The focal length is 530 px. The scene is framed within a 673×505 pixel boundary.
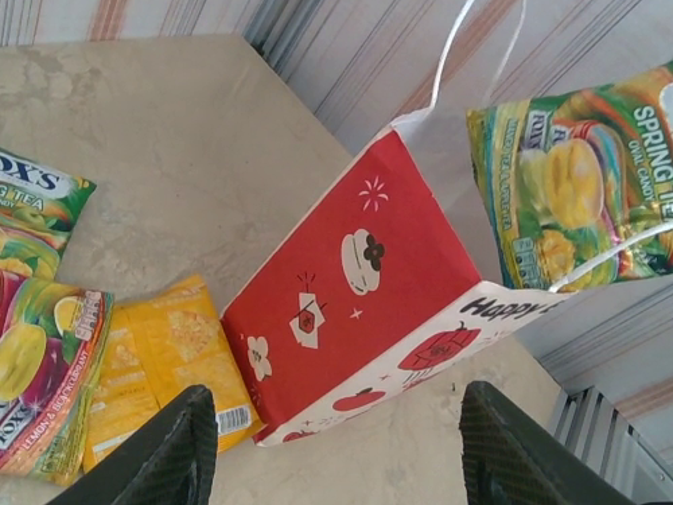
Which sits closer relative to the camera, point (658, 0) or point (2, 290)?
point (2, 290)

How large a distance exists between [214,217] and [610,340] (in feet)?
1.851

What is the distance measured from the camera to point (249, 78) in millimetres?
746

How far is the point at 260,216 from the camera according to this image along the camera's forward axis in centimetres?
59.4

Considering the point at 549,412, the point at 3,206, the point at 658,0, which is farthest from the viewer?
the point at 549,412

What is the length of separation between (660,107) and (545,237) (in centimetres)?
9.7

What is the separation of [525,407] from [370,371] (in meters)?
0.396

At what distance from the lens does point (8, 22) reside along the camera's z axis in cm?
51.0

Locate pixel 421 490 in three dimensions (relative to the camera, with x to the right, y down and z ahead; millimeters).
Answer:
(80, 223, 501)

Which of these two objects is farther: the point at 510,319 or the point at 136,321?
the point at 136,321

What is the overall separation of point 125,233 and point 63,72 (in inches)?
8.52

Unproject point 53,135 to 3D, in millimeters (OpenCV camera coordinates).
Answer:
(-275, -114, 498)

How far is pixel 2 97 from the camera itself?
48.9cm

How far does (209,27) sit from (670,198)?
0.657 m

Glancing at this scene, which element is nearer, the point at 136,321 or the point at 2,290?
the point at 2,290

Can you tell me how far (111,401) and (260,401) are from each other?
0.369ft

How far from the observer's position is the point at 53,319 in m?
0.363

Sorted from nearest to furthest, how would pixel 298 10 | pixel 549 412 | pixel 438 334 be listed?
pixel 438 334, pixel 549 412, pixel 298 10

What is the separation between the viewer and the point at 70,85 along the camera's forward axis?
547 mm

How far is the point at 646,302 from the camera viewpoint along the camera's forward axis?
691 millimetres

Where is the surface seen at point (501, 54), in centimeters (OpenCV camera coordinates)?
(21.6, -25.9, 67.5)

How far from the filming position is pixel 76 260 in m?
0.440

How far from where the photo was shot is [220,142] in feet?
2.061
